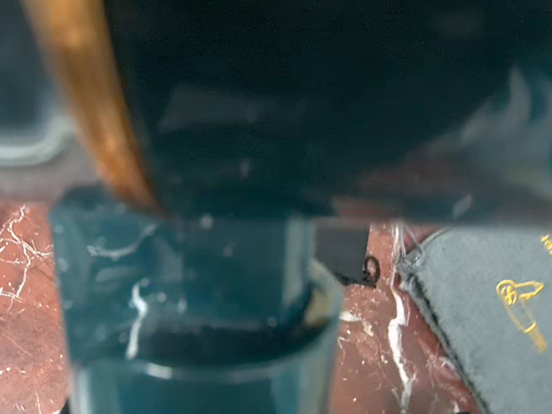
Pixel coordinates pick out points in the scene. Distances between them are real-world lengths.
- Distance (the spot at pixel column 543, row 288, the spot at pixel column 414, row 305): 6.6in.
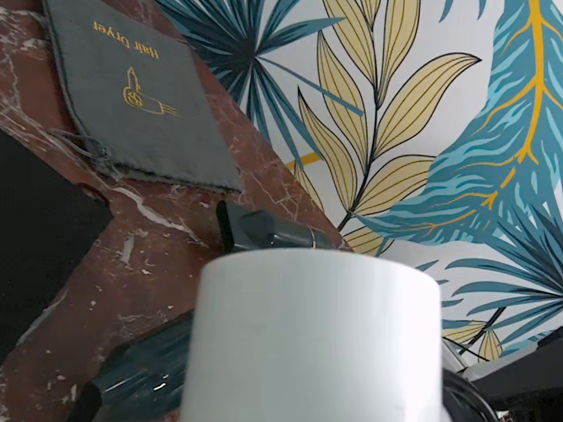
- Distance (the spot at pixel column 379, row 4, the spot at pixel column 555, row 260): 19.9in.
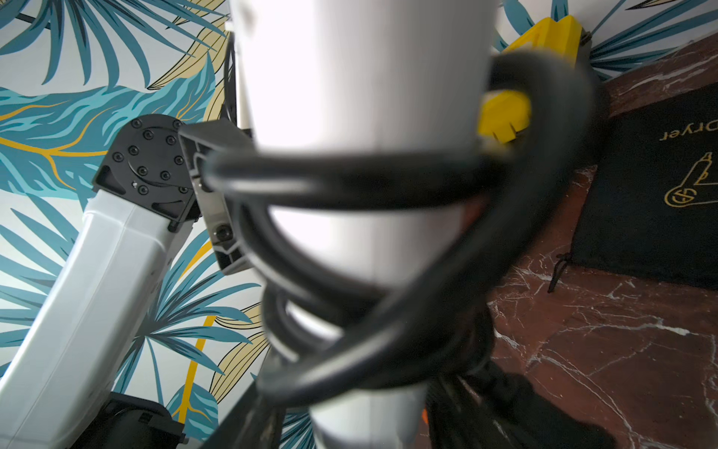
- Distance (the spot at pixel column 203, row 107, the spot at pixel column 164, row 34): 5.8in.
